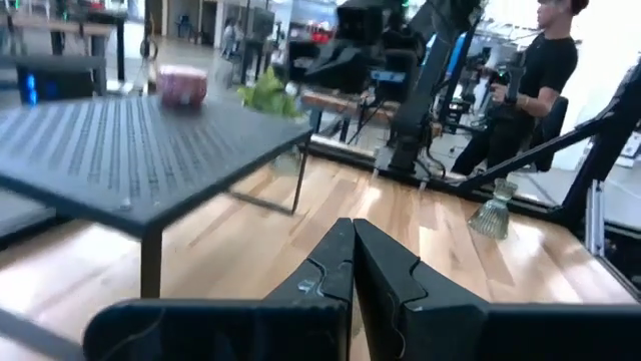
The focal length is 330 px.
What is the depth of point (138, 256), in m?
0.346
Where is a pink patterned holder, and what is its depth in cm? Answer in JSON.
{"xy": [181, 79], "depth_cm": 40.6}
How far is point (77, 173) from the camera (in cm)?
20.4
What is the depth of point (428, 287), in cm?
6.2
